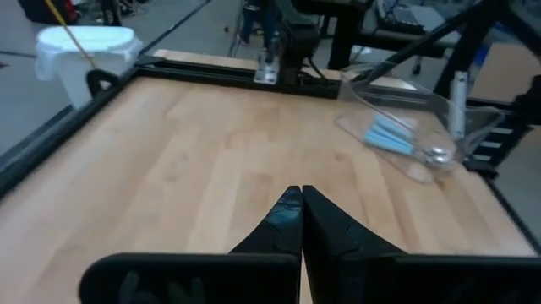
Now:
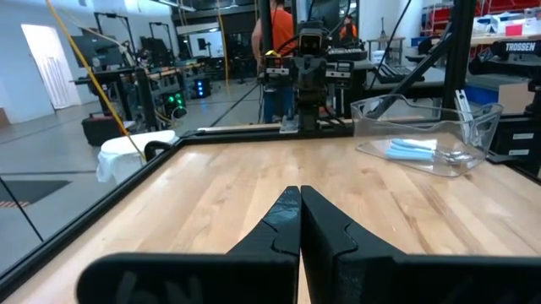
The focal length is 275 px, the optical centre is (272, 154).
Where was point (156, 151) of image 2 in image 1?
[101, 83]
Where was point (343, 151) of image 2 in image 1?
[321, 121]
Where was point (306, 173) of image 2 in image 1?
[277, 149]
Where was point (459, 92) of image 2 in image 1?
[461, 74]
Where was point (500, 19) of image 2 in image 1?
out of view
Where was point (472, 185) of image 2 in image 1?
[442, 197]
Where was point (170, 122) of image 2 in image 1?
[131, 6]
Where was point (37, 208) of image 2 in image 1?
out of view
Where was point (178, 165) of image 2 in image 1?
[128, 109]
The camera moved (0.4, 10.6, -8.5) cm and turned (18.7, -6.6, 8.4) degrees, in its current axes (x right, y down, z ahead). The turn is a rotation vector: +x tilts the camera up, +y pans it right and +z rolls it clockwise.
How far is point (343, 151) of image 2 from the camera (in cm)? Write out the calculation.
Match in image 1: (321, 121)
Lens distortion: small
Corrected for the turn = (321, 121) rotated by (-18.7, 6.6, -8.4) degrees = (357, 202)
Shift in y = 202 − 151 = 51 px
Pixels from centre = 202 − 154 = 48 px
Depth = (focal length × move down − pixels from centre × move ahead) ÷ shift = (275 × 10.6 − 48 × (-8.5)) ÷ 51 = (2915 − (-408)) ÷ 51 = 3323 ÷ 51 = 65.2 cm
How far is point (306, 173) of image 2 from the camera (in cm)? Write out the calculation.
Match in image 1: (277, 149)
Lens distortion: small
Corrected for the turn = (277, 149) rotated by (-18.7, 6.6, -8.4) degrees = (316, 239)
Shift in y = 239 − 173 = 66 px
Pixels from centre = 239 − 154 = 85 px
Depth = (focal length × move down − pixels from centre × move ahead) ÷ shift = (275 × 10.6 − 85 × (-8.5)) ÷ 66 = (2915 − (-722.5)) ÷ 66 = 3637.5 ÷ 66 = 55.1 cm
